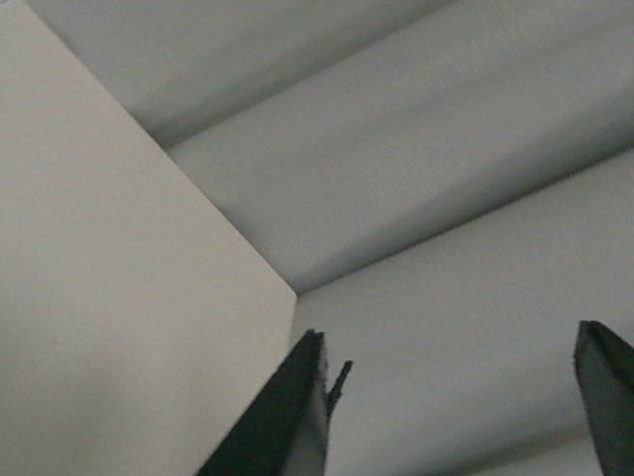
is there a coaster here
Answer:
no
Compute the depth of pixel (139, 407) in camera coordinates. (in cm)
Answer:
22.2
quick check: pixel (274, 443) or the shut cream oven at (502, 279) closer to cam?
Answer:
not visible
